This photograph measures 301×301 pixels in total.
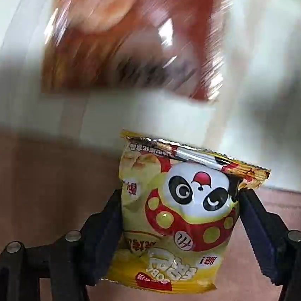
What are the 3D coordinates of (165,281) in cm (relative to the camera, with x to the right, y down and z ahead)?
(0.5, 6.3, 9.0)

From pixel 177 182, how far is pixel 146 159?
16 mm

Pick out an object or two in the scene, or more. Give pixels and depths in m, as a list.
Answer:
- crinkly yellow panda snack bag [181,214]: 0.089 m

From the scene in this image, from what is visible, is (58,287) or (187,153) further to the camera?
(187,153)

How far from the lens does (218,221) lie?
8.8cm

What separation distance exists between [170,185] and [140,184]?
1.2 centimetres

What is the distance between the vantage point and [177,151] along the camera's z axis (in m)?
0.086

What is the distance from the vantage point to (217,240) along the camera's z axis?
90mm

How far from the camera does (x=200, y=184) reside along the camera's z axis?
0.087m

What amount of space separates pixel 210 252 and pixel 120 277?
0.147 feet

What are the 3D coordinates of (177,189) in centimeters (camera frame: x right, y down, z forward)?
(1.1, 1.6, 8.8)

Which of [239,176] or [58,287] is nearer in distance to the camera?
[58,287]

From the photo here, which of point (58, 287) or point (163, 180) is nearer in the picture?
point (58, 287)

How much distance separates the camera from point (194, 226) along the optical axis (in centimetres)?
8.8

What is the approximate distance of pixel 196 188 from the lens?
0.285 ft

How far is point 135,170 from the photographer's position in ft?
0.294

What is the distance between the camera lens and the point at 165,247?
0.093 metres

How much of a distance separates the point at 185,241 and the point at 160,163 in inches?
1.46
